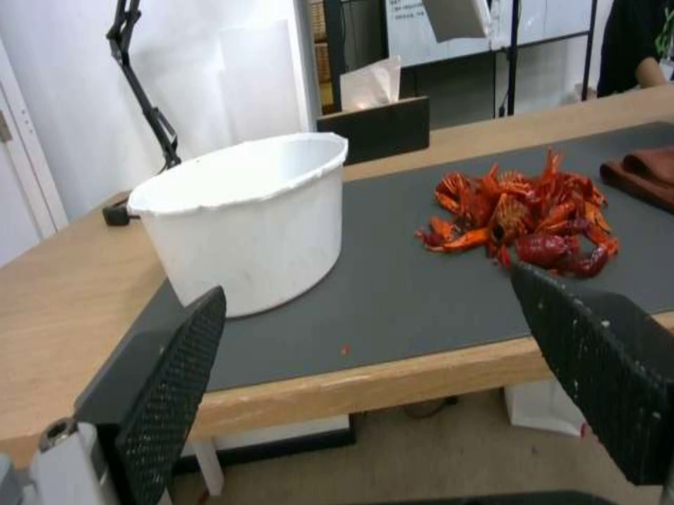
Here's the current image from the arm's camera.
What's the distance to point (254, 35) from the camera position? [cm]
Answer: 83.3 cm.
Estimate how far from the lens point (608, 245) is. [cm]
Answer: 34.7 cm.
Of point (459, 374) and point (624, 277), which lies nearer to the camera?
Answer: Point (459, 374).
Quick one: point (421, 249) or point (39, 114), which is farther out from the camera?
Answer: Point (39, 114).
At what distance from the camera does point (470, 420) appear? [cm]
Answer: 113.5 cm.
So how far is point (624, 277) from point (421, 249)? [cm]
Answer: 19.4 cm.
